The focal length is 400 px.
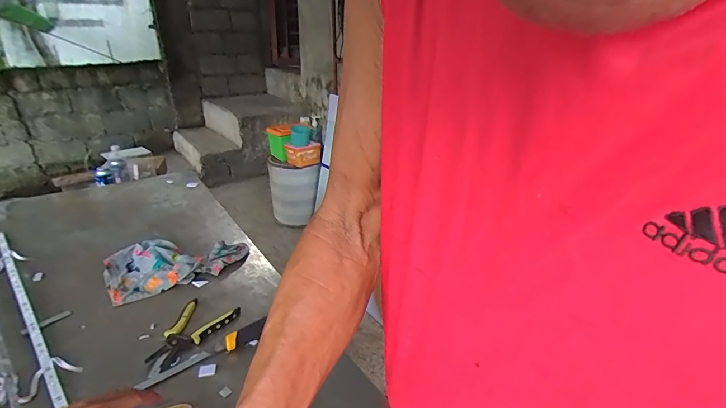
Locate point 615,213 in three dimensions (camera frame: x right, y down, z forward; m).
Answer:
(0.102, 0.004, 0.161)

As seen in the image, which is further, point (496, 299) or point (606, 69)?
point (496, 299)

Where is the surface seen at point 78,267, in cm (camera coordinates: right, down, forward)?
(-66.3, 14.8, 92.2)

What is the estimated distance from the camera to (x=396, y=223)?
0.952 ft

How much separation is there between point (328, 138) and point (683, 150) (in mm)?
2473

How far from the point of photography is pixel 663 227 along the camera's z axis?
151 mm

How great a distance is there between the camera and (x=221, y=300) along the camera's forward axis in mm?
801

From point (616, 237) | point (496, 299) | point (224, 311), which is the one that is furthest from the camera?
point (224, 311)

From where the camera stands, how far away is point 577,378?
0.642 ft

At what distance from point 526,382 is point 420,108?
166mm

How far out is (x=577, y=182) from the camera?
164 millimetres

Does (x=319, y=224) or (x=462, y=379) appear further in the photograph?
(x=319, y=224)

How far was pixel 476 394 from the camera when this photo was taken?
0.25m

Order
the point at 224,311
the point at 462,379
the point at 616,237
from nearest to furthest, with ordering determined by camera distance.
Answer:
1. the point at 616,237
2. the point at 462,379
3. the point at 224,311

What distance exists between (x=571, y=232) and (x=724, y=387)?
76mm

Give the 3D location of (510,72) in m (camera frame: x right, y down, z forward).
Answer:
(0.066, -0.058, 0.177)

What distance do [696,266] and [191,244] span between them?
1.05m

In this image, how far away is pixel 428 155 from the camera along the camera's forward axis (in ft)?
0.79

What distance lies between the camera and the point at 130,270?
88.5 centimetres

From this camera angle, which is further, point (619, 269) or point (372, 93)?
point (372, 93)

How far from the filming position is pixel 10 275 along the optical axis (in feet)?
2.84

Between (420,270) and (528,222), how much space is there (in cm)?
10.0

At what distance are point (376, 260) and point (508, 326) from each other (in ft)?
0.55
